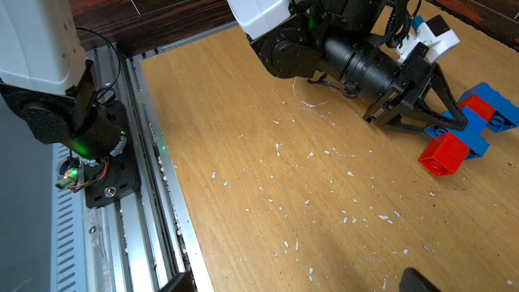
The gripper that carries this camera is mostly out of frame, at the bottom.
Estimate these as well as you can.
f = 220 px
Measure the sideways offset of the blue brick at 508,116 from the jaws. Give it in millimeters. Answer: The horizontal offset in the image from the tool tip to the blue brick at 508,116 is 269 millimeters to the right.
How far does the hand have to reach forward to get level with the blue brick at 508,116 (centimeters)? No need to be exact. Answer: Ignoring sideways offset, the blue brick at 508,116 is ahead of the fingertips along the tool axis by 20 centimeters.
